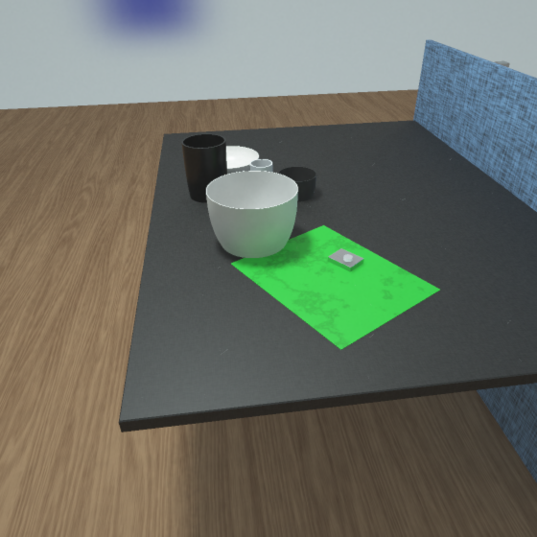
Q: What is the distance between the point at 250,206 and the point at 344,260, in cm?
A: ~32 centimetres
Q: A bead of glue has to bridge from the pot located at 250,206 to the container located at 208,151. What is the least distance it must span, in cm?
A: ~14 centimetres
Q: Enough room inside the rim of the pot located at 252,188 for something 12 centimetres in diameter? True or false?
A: true
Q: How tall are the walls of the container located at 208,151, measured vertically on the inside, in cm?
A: ~17 centimetres
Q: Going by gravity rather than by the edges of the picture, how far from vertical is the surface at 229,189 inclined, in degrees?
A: ~3°
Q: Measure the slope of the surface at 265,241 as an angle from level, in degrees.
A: ~78°
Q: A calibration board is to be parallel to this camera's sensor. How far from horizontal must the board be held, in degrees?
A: ~56°
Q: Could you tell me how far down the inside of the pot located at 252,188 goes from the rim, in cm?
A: ~14 centimetres
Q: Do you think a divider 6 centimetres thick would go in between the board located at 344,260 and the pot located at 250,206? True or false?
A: true
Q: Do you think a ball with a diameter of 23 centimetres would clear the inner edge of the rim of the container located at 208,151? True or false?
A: false
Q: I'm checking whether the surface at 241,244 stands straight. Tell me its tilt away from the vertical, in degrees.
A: ~14°
